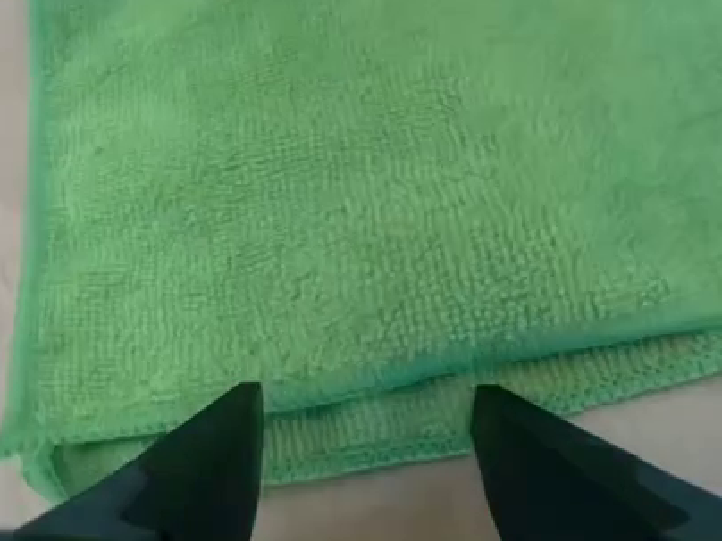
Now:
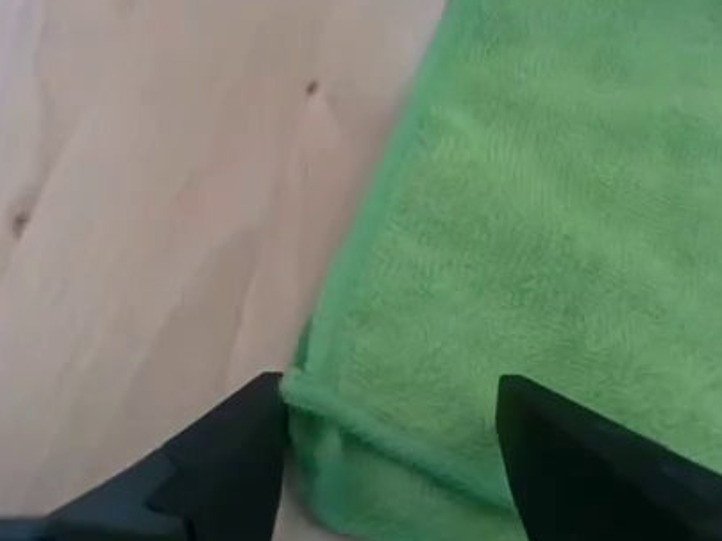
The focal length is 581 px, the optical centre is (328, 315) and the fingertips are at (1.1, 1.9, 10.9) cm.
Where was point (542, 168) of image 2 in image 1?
[170, 101]
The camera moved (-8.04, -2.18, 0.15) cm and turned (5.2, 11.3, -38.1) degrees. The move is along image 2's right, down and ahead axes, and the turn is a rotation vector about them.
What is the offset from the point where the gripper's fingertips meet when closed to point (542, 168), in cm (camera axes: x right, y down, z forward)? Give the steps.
Match in image 1: (170, 101)
Lens distortion: small
Without the rotation = (170, 101) rotated by (-5.2, -11.3, 38.1) degrees = (212, 59)
Shift in x = 212 - 542 = -330 px
Pixels from centre = 212 - 328 = -116 px
Depth = (focal length * move right - pixels from centre * move ahead) / shift = (581 * (-8.04) - (-116) * 0.15) / (-330) = (-4671.24 - (-17.4)) / (-330) = -4653.84 / (-330) = 14.1 cm
Right of the camera = (x - centre x) * depth / focal length = (542 - 328) * 14.1 / 581 = 5.2 cm
Down from the camera = (y - centre y) * depth / focal length = (168 - 315) * 14.1 / 581 = -3.6 cm
From the fingertips = (right, down, depth) - fingertips = (5.2, -3.6, 14.1) - (1.1, 1.9, 10.9) = (4.1, -5.5, 3.2) cm
Is that point where the fingertips would close? no
